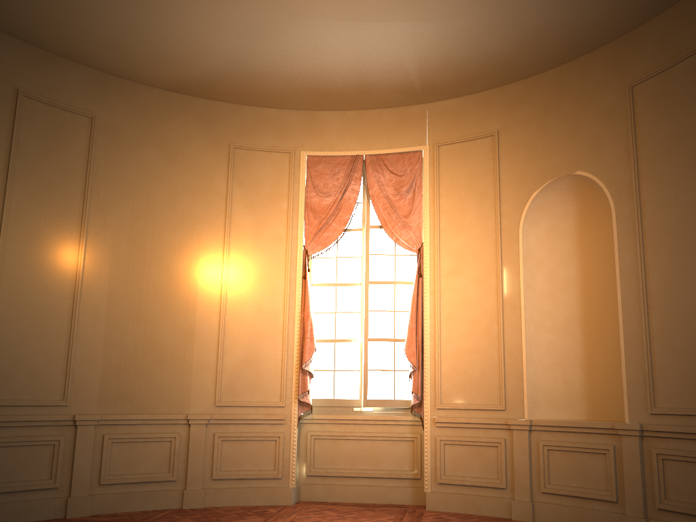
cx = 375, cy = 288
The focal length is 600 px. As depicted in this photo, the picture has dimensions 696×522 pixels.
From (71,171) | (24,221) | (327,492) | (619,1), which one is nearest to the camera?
(619,1)

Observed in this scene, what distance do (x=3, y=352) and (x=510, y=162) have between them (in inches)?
195

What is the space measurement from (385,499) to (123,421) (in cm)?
269

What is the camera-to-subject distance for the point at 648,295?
16.0 ft

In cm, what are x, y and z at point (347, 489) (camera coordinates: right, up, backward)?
(-29, -208, -624)

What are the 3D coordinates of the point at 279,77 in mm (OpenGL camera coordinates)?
(-977, 2150, -6122)

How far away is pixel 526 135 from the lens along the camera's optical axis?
5.99 meters

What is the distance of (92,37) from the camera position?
215 inches

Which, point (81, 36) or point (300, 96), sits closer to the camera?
point (81, 36)

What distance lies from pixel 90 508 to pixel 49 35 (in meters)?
4.27

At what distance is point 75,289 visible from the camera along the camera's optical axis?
5.61 m

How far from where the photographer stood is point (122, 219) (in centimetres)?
597

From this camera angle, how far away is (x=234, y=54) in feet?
18.8

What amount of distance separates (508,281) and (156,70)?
407 centimetres

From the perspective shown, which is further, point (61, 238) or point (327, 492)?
point (327, 492)

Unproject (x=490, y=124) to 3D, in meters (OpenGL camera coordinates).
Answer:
(1.19, 1.70, -6.25)

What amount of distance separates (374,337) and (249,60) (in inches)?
120

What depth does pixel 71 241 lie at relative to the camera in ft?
18.5

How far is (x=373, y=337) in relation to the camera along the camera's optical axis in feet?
21.1

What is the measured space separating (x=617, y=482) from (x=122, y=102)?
231 inches

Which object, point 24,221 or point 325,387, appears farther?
point 325,387

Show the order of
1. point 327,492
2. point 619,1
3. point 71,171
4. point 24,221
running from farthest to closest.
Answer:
point 327,492
point 71,171
point 24,221
point 619,1

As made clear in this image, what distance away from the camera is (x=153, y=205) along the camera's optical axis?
20.2 feet
